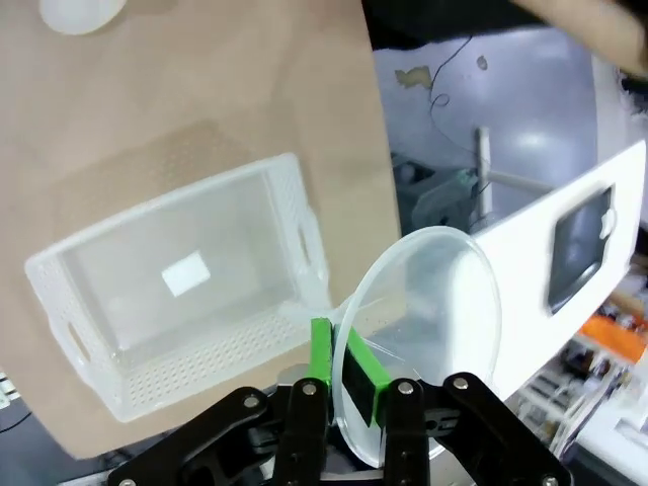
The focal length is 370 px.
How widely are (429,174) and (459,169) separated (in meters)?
0.591

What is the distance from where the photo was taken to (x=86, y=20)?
26.9 cm

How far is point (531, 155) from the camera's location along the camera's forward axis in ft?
6.870

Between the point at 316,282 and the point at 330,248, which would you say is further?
the point at 330,248

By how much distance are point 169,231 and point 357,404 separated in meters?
0.333

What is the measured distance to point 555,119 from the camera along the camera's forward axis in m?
2.137

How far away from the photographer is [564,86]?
210.2 centimetres

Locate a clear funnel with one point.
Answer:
(425,324)

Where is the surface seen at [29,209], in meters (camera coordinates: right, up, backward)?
(-0.319, 0.043, -0.301)

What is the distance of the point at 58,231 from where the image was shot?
0.324 metres

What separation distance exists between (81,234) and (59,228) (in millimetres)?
30

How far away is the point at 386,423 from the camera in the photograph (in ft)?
0.302

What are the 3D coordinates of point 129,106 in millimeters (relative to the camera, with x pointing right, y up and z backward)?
(-205, 149, -325)

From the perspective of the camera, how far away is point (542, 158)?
2.174m

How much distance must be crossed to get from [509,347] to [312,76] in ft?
2.670

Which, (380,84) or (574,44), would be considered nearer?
(380,84)

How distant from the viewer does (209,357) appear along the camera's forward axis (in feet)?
1.382

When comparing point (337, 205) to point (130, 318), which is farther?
point (337, 205)
